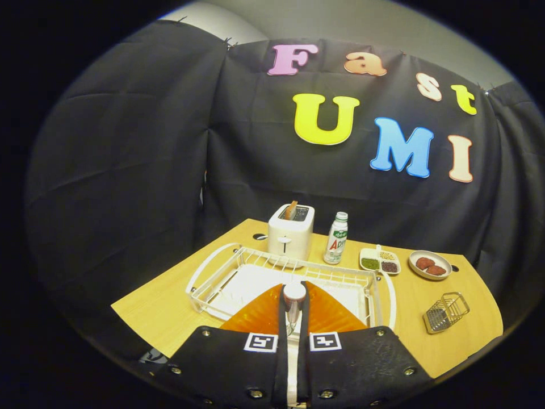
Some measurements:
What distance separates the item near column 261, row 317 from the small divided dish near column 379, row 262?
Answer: 58.8 cm
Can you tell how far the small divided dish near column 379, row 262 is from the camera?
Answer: 57.7 cm
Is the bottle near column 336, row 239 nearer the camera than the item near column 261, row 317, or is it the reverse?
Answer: The item near column 261, row 317
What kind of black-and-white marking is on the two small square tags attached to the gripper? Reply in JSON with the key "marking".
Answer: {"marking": "blocky square marker pattern"}
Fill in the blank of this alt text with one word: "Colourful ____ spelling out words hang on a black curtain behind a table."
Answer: Letters
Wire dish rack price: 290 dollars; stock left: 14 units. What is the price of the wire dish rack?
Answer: The wire dish rack costs 290 dollars.
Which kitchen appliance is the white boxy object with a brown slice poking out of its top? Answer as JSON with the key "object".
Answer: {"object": "toaster"}
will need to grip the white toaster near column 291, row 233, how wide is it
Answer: 12.1 cm
